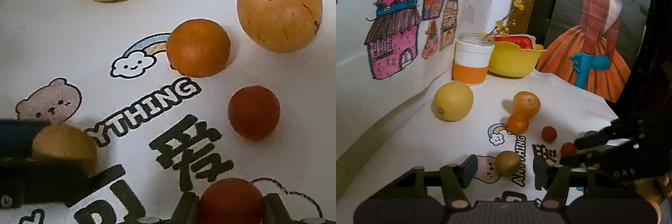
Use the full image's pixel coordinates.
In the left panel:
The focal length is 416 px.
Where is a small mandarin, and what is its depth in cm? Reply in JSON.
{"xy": [198, 48], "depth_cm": 20.8}
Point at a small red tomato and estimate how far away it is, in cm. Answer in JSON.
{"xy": [231, 208], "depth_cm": 13.6}
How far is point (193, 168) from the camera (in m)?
0.19
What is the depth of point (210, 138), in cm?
19.8
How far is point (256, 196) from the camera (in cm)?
13.9
